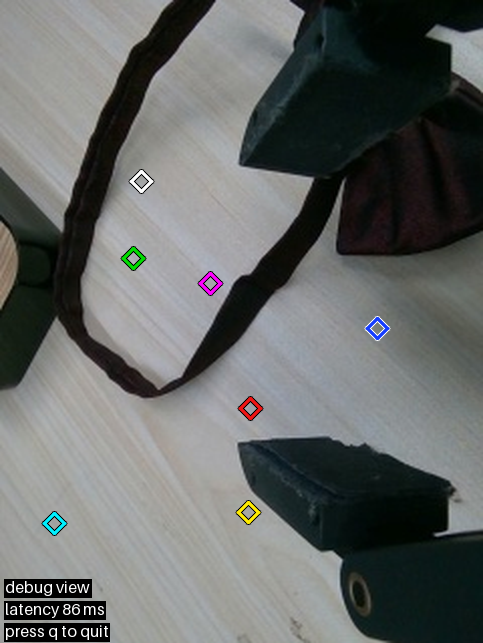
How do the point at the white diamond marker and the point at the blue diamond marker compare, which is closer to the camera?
point at the blue diamond marker
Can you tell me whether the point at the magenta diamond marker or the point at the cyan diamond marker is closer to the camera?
point at the magenta diamond marker
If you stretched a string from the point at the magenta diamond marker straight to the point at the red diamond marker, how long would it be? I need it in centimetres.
5.1
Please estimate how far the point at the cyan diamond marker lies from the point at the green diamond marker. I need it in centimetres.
14.5
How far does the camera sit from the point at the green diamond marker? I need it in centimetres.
19.2
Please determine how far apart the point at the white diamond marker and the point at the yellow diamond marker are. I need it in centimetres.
14.4
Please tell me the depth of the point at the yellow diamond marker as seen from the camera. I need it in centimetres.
16.9
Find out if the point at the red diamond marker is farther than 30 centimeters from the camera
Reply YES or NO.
NO.
